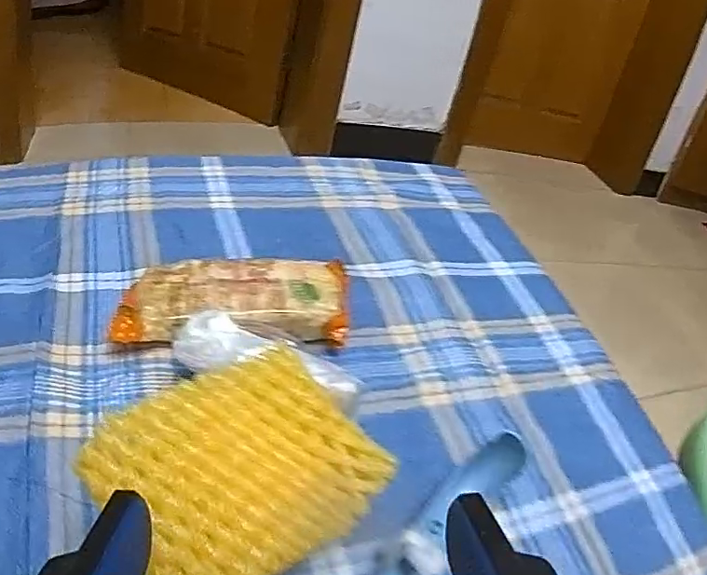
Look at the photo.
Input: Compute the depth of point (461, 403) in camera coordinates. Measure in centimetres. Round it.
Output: 24 centimetres
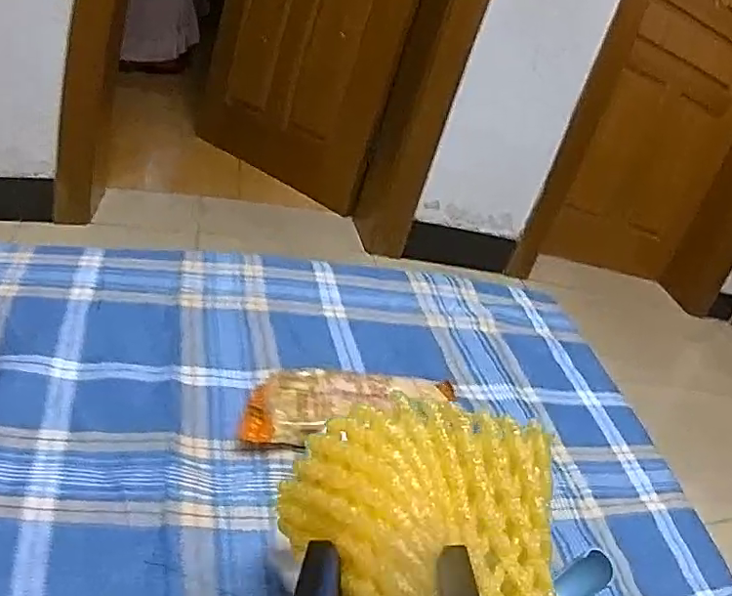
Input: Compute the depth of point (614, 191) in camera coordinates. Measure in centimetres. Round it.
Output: 201 centimetres
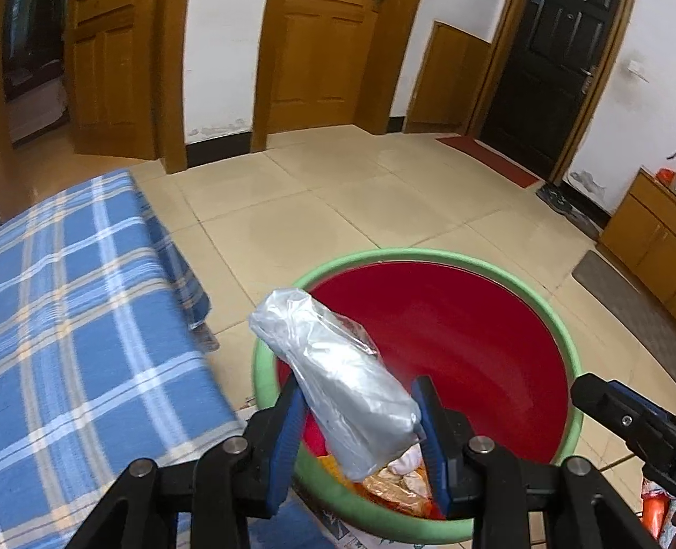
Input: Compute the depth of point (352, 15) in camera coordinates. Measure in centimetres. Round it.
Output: 154 centimetres
